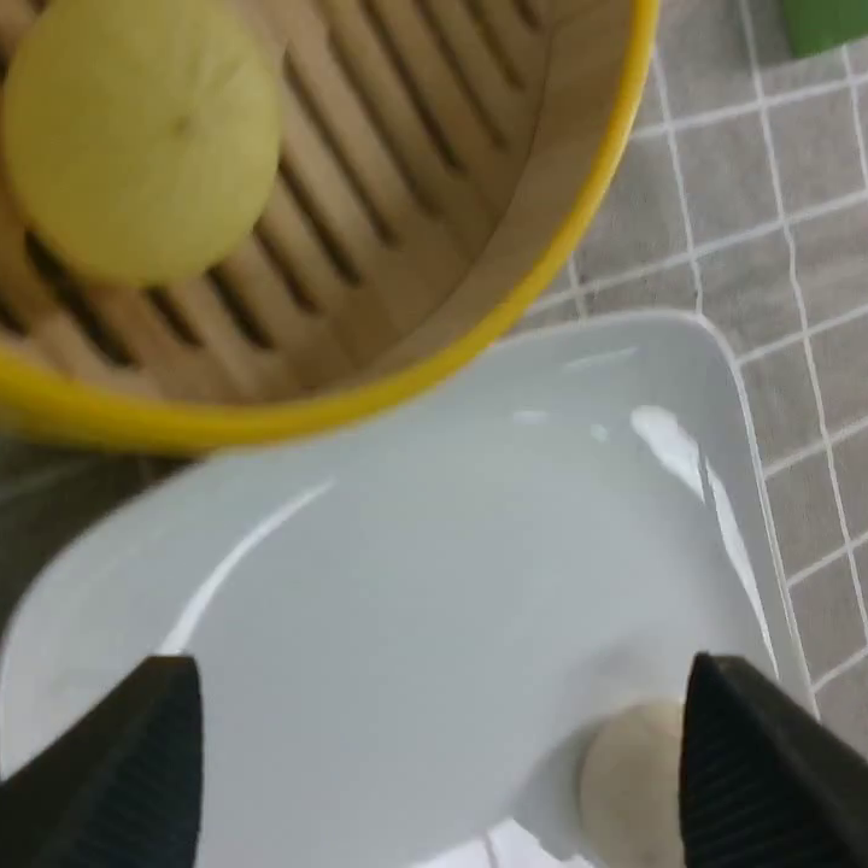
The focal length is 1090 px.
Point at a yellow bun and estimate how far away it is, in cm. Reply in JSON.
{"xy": [142, 86], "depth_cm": 21.7}
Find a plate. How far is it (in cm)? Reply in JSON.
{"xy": [438, 580], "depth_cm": 30.1}
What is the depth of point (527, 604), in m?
0.32
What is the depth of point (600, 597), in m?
0.34
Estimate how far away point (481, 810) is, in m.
0.31
